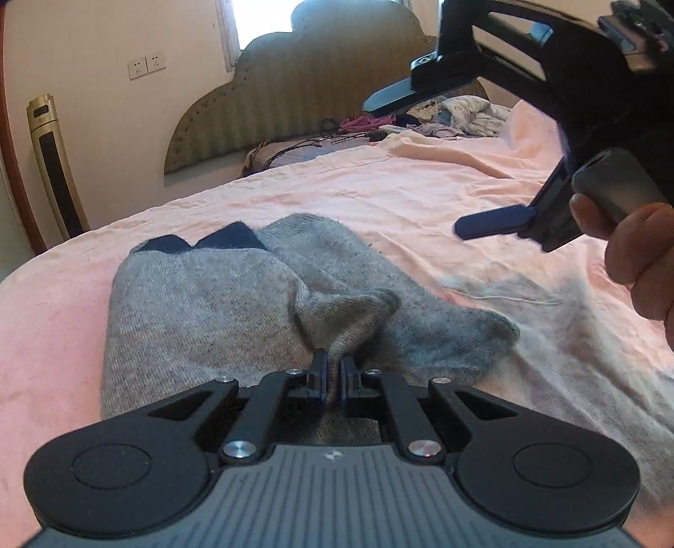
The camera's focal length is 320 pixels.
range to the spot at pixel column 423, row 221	320 millimetres.
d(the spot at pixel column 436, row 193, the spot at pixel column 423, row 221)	100 millimetres.
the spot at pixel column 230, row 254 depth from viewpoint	214 millimetres.
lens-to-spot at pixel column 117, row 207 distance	1145 millimetres.
